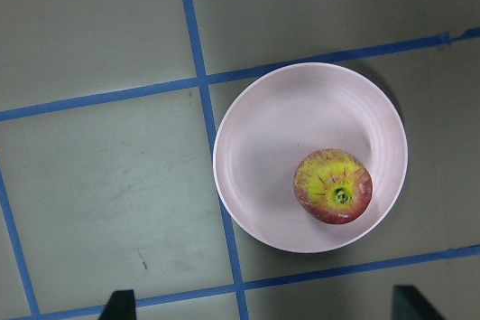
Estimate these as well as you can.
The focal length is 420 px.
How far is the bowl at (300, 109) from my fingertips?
30.3 cm.
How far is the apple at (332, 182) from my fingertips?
24.0 cm.
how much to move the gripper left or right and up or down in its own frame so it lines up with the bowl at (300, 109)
Right 6.4 cm and up 6.8 cm.
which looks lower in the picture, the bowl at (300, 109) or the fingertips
The fingertips.
